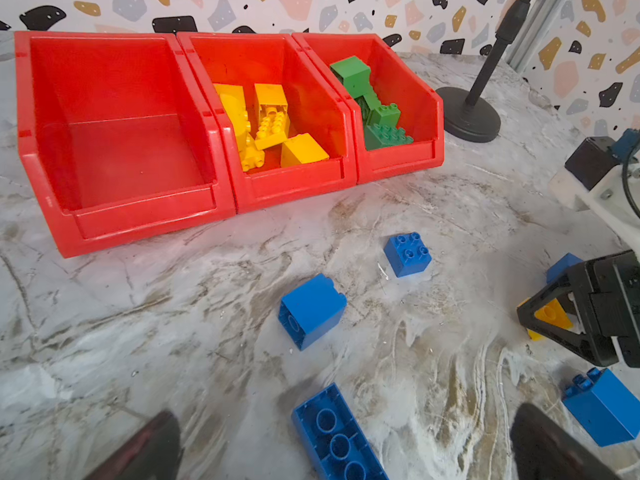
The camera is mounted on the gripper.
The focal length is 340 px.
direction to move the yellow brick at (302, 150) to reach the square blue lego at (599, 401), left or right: right
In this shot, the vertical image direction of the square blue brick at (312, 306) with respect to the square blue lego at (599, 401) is up.
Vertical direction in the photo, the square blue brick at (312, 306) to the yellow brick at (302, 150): up.
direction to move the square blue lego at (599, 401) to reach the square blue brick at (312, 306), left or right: left
